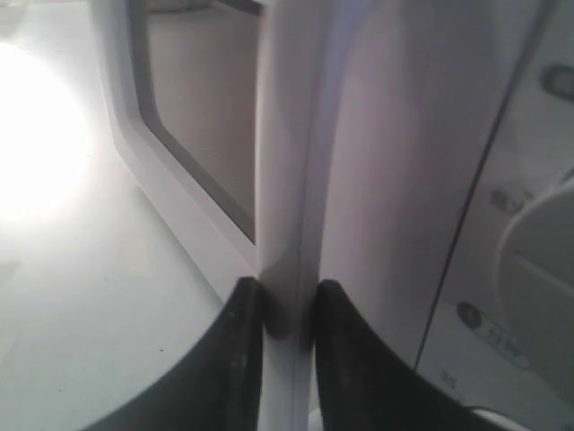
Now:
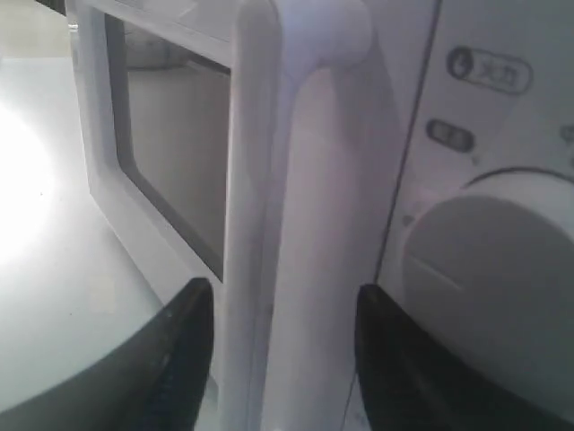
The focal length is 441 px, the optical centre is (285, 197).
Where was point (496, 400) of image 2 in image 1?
on the gripper
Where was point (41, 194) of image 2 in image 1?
[69, 149]
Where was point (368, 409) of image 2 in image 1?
on the gripper
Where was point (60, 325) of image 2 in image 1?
[91, 289]
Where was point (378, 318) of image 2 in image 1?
on the gripper
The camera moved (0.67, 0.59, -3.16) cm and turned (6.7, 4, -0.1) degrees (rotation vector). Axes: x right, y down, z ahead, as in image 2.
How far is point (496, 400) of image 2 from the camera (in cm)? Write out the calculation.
In image 1: it moves with the camera, so can't triangulate
Depth by eye ≈ 6.9 cm
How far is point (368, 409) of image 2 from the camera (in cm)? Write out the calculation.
In image 1: it moves with the camera, so can't triangulate
Depth by eye ≈ 10.2 cm
